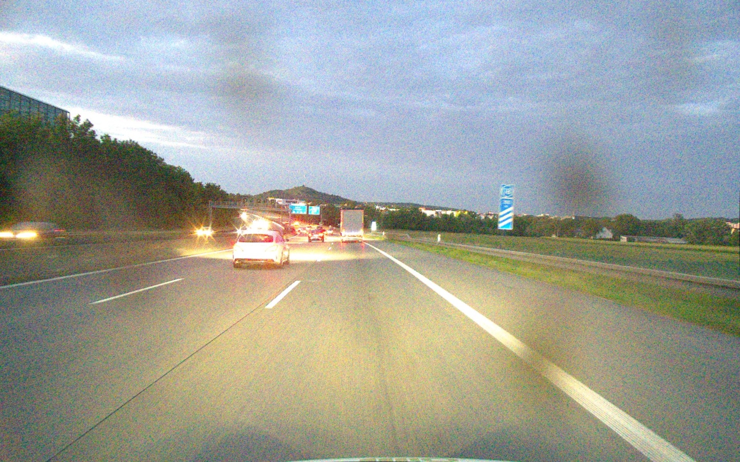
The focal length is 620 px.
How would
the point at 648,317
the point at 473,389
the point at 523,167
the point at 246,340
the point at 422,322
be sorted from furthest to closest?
the point at 523,167
the point at 648,317
the point at 422,322
the point at 246,340
the point at 473,389

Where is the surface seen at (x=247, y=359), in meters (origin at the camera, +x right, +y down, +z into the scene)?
(-1.52, 1.49, 7.34)

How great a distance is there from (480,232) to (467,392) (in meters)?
26.4

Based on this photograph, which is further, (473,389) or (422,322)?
(422,322)

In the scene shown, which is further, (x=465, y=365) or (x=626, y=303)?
(x=626, y=303)

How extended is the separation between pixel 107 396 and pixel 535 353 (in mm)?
4977

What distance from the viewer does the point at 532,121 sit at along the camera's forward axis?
31.2 m

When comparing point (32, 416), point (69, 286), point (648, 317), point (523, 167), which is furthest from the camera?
point (523, 167)

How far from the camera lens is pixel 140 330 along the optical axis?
30.8ft

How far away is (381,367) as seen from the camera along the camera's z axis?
23.1 feet

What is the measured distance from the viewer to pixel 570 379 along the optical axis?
646 cm

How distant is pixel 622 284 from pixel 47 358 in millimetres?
13250

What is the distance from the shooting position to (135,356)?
7.45 metres

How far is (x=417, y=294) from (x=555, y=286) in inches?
190

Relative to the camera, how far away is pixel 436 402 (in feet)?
18.4

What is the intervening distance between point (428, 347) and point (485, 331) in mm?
1668

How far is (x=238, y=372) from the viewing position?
6610 mm

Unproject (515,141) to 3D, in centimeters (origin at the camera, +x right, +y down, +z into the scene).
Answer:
(697, -411, 3122)

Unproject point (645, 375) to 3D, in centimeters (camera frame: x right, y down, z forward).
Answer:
(291, 153, 671)

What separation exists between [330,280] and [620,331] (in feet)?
35.5

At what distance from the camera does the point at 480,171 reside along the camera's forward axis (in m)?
31.7

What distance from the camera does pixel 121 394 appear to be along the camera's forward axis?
580 centimetres

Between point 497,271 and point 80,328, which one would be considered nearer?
point 80,328
